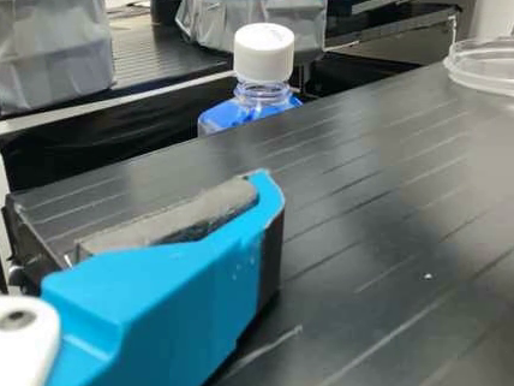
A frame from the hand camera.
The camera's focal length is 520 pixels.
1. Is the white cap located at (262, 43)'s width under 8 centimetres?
yes
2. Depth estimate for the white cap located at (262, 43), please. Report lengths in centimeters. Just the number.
33.7
